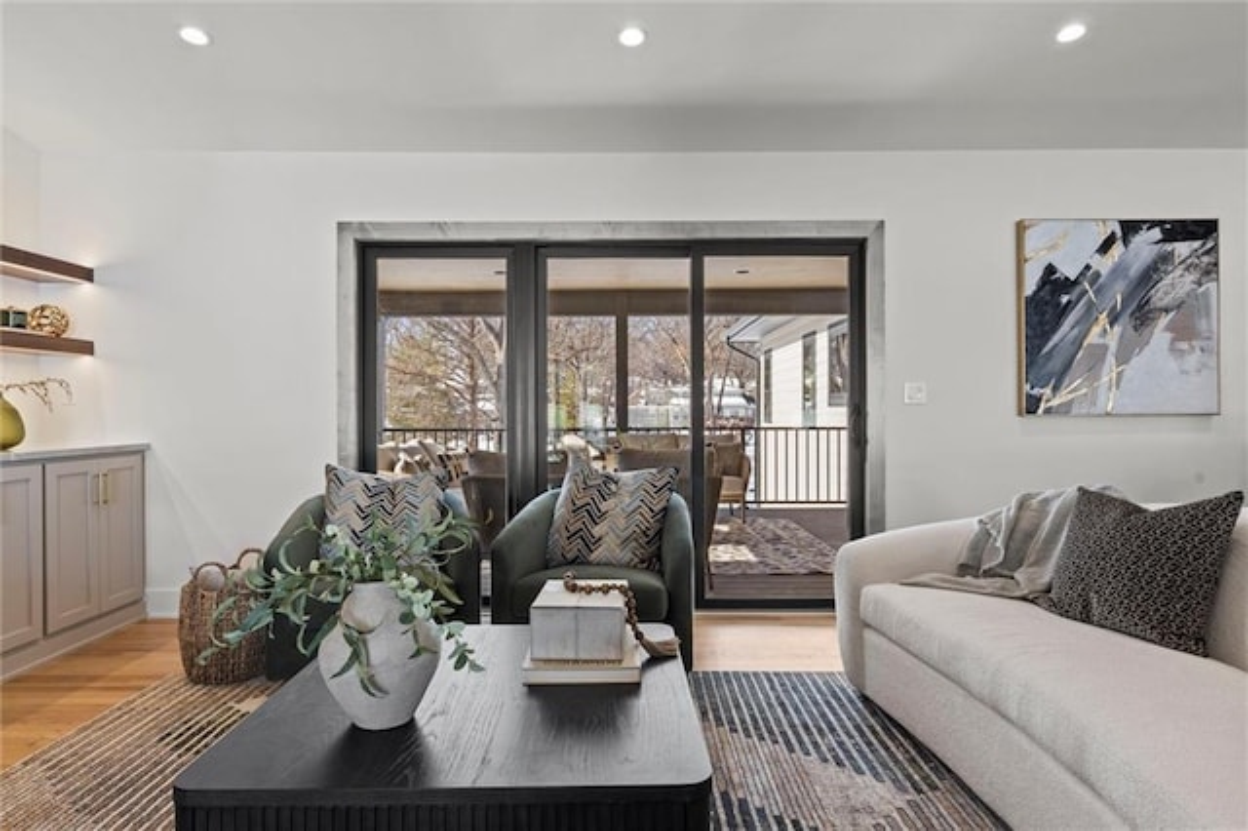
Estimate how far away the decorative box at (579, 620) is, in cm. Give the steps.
Endpoints: (529, 631), (631, 631)
Actual span ≈ 25.4 cm
Span in the image = 631 - 529 = 102 px
Focal length ≈ 770 px
Depth = focal length * actual span / span in the image = 770 * 25.4 / 102 = 191.7 cm
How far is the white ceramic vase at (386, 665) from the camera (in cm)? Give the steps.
Endpoints: (405, 605), (343, 712)
Actual span ≈ 25.5 cm
Span in the image = sqrt((405 - 343)^2 + (712 - 605)^2) = 124 px
Depth = focal length * actual span / span in the image = 770 * 25.5 / 124 = 158.3 cm
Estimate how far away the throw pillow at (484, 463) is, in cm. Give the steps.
Endpoints: (467, 462), (506, 463)
Actual span ≈ 21.7 cm
Span in the image = sqrt((506 - 467)^2 + (463 - 462)^2) = 39 px
Depth = focal length * actual span / span in the image = 770 * 21.7 / 39 = 428.4 cm
